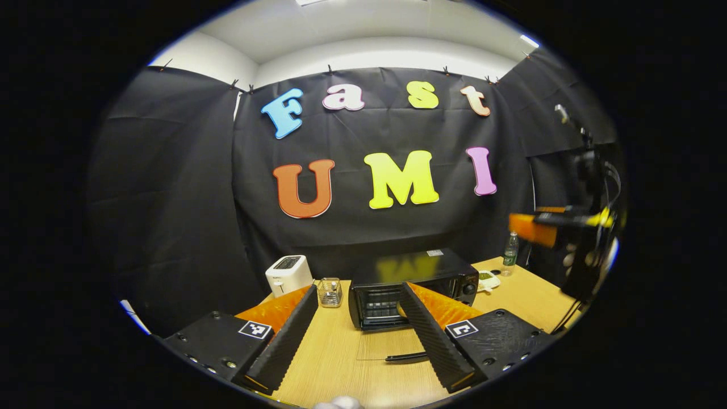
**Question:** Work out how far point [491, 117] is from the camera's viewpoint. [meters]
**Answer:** 0.725 m

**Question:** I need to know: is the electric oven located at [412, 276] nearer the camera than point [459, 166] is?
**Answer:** yes

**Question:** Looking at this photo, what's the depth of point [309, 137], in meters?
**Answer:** 0.811 m

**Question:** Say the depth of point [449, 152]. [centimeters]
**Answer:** 79.4 cm

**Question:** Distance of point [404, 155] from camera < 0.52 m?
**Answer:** no

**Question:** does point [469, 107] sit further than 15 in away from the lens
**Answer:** yes

